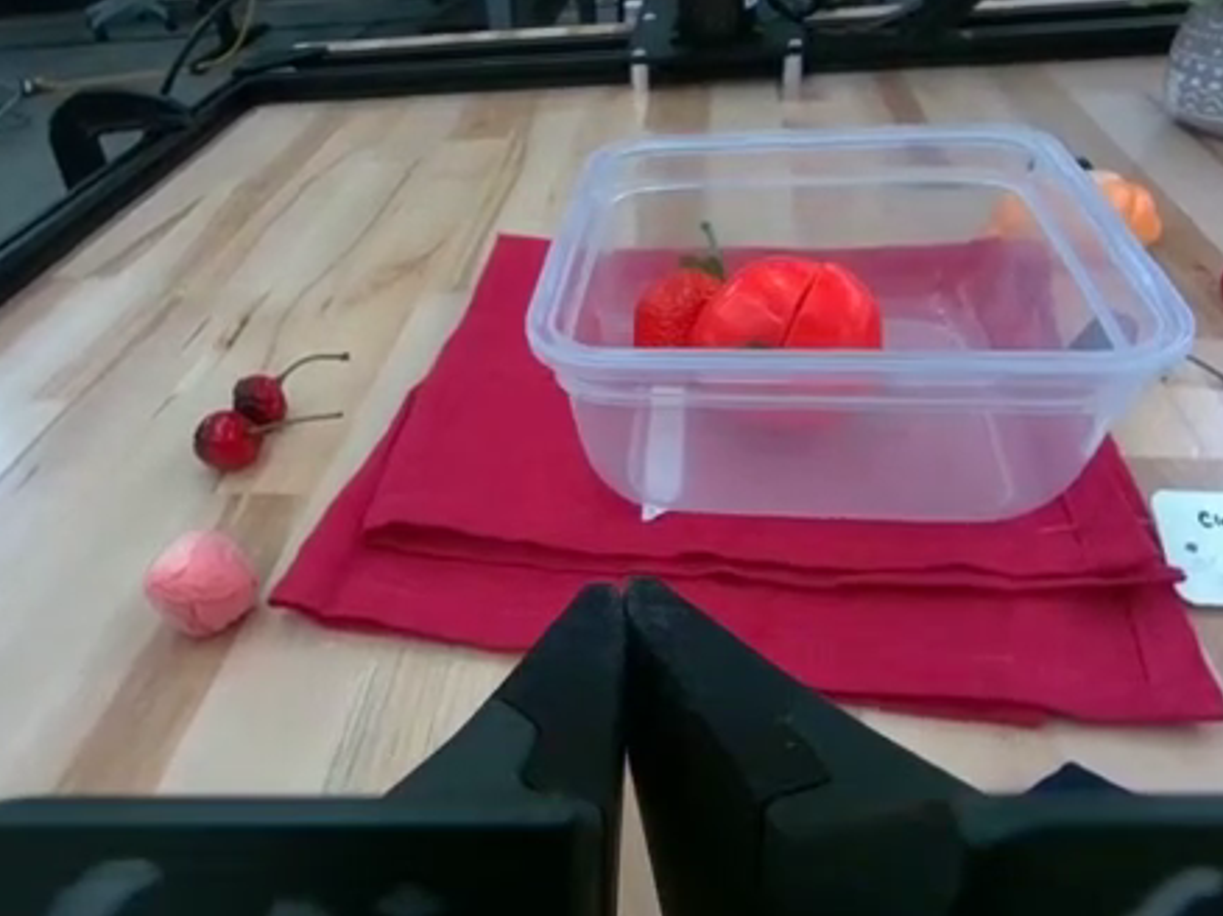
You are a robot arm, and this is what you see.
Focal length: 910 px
In photo terms, if a rope tied to the tupperware is pulled leftwards, does the tupperware move away from the centre or toward the centre?
Answer:
toward the centre
To set a sponge in the opposite half of the image from the tupperware, should the robot put it in the right or left half?
Answer:
left
